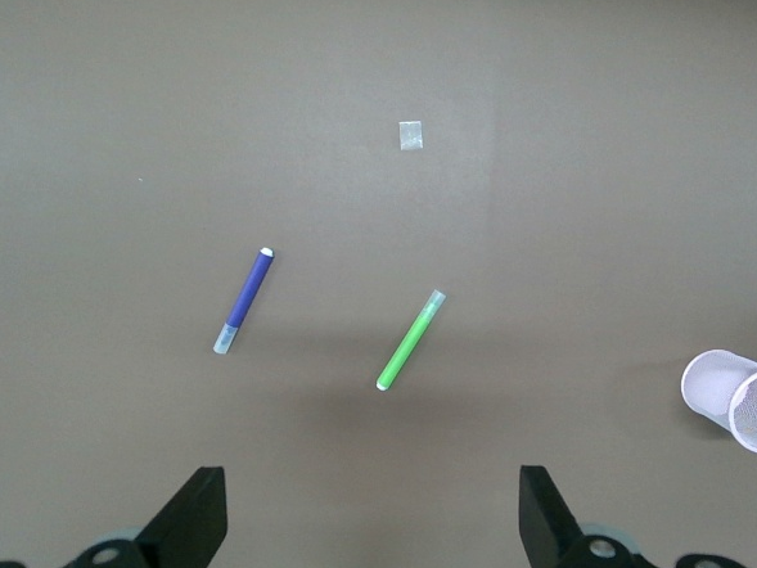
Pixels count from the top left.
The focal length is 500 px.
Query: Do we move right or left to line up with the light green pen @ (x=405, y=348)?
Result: Right
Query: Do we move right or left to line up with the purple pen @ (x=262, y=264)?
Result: Left
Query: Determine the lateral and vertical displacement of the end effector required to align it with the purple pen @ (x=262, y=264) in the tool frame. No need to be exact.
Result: 15cm left and 6cm up
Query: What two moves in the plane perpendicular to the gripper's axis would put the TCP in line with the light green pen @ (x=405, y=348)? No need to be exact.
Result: 1cm right and 4cm down
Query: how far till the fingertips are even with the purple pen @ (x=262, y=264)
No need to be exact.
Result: 40cm
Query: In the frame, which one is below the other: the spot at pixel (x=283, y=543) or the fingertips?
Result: The spot at pixel (x=283, y=543)
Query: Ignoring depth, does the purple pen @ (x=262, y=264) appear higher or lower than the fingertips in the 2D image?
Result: Higher
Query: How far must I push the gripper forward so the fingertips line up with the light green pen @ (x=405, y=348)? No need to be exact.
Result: 40cm
